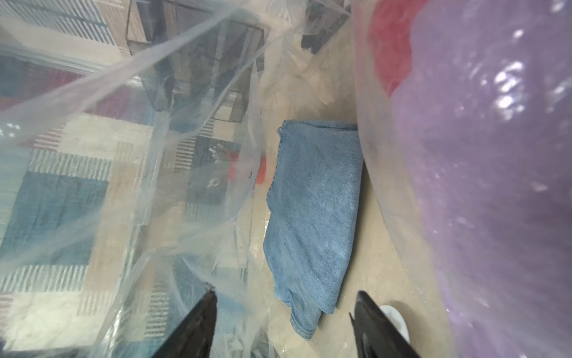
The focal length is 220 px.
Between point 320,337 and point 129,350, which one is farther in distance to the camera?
point 129,350

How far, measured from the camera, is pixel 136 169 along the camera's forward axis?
80.6 centimetres

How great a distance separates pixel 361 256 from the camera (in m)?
0.262

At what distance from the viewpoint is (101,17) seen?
608mm

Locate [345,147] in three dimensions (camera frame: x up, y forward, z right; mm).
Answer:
(36, 268, 71)

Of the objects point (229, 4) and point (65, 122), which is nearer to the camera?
point (229, 4)

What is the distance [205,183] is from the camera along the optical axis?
88.9 centimetres

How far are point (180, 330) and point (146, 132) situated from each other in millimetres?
938

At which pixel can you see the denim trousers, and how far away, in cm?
[314, 216], 32.1 cm

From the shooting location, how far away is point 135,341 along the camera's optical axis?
729 millimetres

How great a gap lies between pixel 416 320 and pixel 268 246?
1.056ft

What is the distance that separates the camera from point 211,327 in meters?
0.085

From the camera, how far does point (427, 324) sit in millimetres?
179

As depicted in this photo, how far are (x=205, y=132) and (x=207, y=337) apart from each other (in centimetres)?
92.8

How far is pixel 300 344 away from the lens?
1.233ft

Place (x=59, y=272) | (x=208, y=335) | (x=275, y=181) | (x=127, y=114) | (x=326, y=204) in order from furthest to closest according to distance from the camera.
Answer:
(x=127, y=114) → (x=59, y=272) → (x=275, y=181) → (x=326, y=204) → (x=208, y=335)

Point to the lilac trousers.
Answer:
(504, 181)

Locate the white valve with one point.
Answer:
(396, 315)

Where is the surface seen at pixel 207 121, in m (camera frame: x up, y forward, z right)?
(0.225, 0.924, -0.327)

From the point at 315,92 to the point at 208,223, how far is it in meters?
0.650
